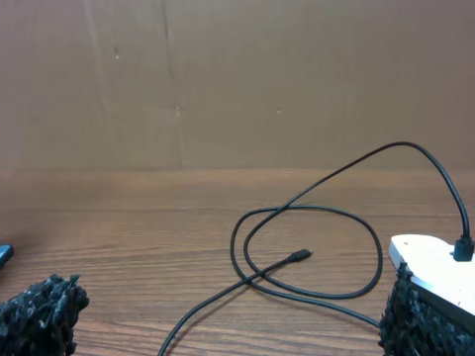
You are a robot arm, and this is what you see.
* **lateral correction for the black plug located at 465,243:** right
* **axial distance tip to the black plug located at 465,243 (mm):** 160
